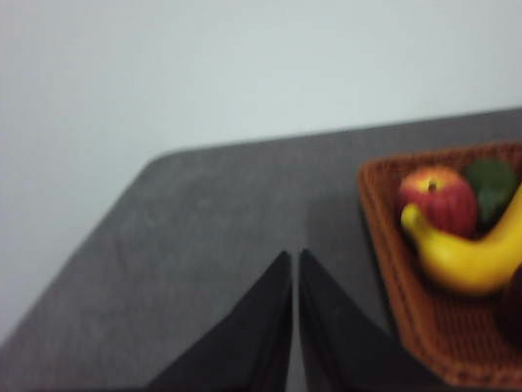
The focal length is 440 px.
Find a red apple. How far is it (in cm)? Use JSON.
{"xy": [442, 193], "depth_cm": 37.2}
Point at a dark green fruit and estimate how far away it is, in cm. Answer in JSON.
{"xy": [492, 178], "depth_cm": 41.2}
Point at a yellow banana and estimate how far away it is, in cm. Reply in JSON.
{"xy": [466, 266], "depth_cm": 31.4}
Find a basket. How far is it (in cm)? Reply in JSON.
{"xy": [448, 332], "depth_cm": 31.9}
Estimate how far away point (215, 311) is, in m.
0.383
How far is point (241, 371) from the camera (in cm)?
7.0
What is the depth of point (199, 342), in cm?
7.9
